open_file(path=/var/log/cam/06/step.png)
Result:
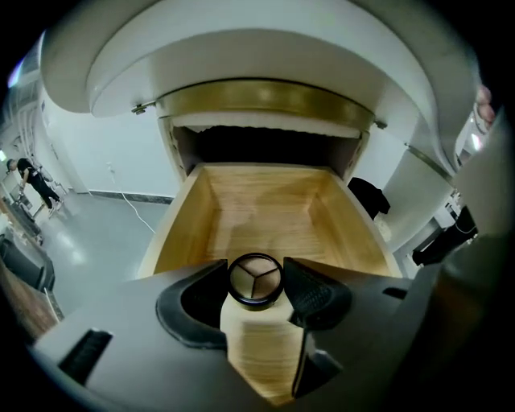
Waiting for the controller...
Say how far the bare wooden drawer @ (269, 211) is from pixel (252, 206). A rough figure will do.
36 millimetres.
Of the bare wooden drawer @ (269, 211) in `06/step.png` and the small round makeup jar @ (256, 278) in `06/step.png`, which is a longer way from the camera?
The bare wooden drawer.
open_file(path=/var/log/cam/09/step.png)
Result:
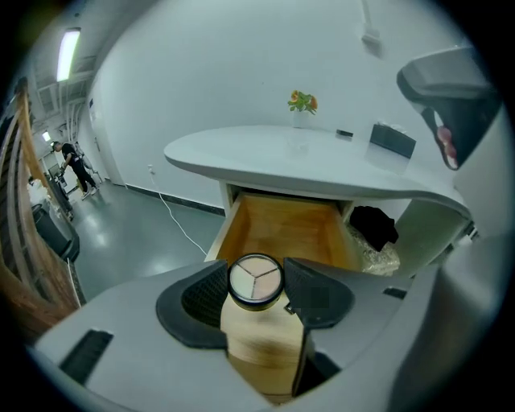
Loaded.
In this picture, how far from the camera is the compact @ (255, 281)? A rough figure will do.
85 millimetres.
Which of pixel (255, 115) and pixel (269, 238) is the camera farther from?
Pixel (255, 115).
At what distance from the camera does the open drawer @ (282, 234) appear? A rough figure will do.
305 millimetres.
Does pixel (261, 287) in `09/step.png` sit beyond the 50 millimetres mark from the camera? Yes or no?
Yes.
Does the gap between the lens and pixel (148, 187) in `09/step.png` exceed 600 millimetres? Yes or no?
Yes.
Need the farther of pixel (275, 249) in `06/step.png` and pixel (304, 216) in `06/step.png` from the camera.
Pixel (304, 216) in `06/step.png`.
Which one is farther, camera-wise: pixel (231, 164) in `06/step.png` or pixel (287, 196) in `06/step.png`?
Pixel (287, 196) in `06/step.png`.
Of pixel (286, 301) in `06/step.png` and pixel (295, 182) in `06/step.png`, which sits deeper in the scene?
Pixel (295, 182) in `06/step.png`.
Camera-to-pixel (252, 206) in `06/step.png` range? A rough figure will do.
231 millimetres.
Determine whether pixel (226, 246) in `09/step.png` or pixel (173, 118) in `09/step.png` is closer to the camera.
Pixel (226, 246) in `09/step.png`.
